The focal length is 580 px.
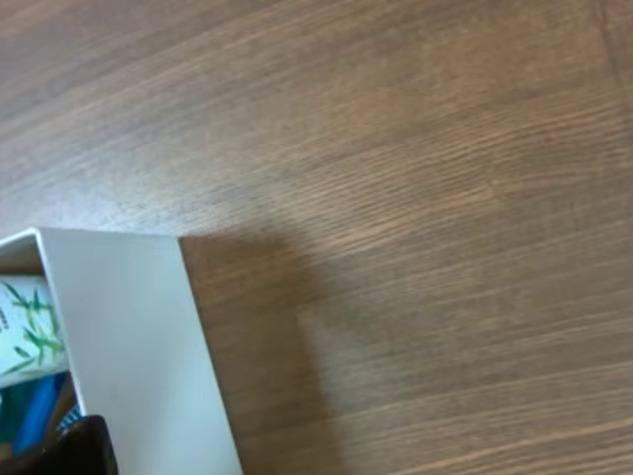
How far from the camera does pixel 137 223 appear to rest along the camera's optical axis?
0.367m

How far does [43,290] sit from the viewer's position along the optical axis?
0.994 ft

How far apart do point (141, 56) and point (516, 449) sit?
12.39 inches

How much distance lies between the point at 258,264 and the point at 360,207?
0.067 meters

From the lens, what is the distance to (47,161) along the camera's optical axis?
39.2 centimetres

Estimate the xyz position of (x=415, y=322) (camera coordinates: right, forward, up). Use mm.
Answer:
(53, 304, -46)

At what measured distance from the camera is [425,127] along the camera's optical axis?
307mm

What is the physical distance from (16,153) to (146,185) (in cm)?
9.9

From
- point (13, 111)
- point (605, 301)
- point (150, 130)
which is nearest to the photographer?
point (605, 301)

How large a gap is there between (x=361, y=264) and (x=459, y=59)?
0.123m

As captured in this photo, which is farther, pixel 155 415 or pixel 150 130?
pixel 150 130

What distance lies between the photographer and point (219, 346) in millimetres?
344

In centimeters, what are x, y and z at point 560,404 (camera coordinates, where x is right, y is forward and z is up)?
(12.3, 27.6, -8.5)

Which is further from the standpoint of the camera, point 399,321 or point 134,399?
point 399,321

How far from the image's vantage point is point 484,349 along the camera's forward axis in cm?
29.0

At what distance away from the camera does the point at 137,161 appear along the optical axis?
369 mm

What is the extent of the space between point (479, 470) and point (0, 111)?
0.370m

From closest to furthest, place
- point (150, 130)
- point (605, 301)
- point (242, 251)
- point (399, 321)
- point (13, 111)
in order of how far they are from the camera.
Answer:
point (605, 301) < point (399, 321) < point (242, 251) < point (150, 130) < point (13, 111)

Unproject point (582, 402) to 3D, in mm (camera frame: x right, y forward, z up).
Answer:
(133, 272, -83)

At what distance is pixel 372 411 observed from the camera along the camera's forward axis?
0.310 metres

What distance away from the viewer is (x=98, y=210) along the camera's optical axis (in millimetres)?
377

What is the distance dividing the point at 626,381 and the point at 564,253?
7.0cm

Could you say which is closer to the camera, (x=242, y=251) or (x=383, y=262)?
(x=383, y=262)
